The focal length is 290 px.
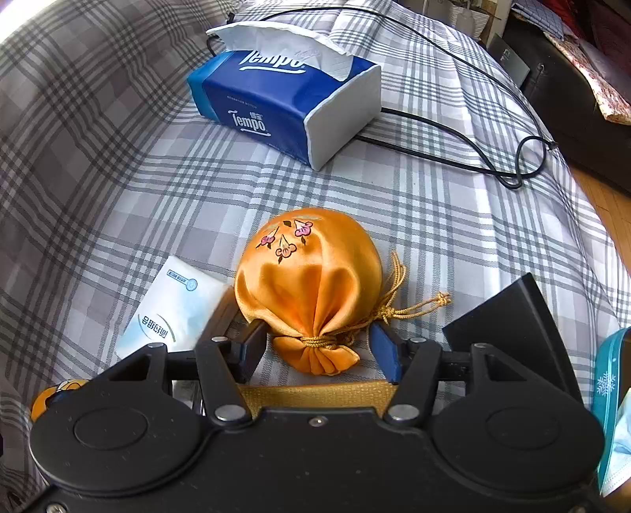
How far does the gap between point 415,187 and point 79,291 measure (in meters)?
0.291

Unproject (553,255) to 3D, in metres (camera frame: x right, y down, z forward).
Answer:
(0.199, -0.001, 0.191)

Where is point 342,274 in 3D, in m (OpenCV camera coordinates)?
(0.010, 0.007, 0.123)

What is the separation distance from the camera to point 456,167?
0.738 feet

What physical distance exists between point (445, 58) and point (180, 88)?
0.375 meters

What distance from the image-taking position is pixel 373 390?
0.401 feet

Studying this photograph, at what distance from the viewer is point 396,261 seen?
0.603 ft

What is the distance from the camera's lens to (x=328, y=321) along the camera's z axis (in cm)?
12.6

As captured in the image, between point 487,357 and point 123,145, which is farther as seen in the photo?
point 123,145

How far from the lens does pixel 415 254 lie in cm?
19.4

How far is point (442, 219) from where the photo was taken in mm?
206

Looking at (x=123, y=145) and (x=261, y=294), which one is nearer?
(x=261, y=294)

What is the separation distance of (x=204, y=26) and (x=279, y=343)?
1.592ft

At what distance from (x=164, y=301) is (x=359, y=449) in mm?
144

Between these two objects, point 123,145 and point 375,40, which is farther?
point 375,40

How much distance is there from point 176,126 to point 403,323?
296 millimetres

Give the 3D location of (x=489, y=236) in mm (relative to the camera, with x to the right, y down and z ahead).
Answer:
(131, -16, 199)

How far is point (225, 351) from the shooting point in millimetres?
98

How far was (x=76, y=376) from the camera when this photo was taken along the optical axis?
0.508ft

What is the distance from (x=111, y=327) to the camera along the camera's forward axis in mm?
174

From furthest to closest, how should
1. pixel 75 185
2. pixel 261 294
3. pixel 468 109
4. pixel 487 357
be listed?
pixel 468 109 → pixel 75 185 → pixel 261 294 → pixel 487 357

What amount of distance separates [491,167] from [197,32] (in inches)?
17.18

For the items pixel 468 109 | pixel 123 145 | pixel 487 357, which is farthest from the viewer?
pixel 468 109
